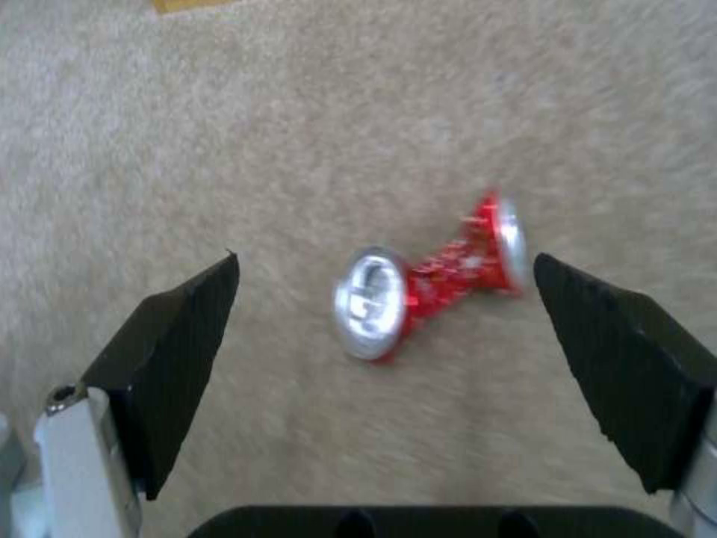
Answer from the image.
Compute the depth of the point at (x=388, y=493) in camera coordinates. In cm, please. Roughly 21.9cm.
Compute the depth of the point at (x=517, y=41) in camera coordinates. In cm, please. Roughly 33.5cm.
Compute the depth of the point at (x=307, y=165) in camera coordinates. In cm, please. Roughly 32.6cm.
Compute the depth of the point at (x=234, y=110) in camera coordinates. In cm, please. Roughly 37.2cm.
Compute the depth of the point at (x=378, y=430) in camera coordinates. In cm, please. Roughly 23.3cm.
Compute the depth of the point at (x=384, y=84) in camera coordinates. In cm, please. Roughly 34.6cm.
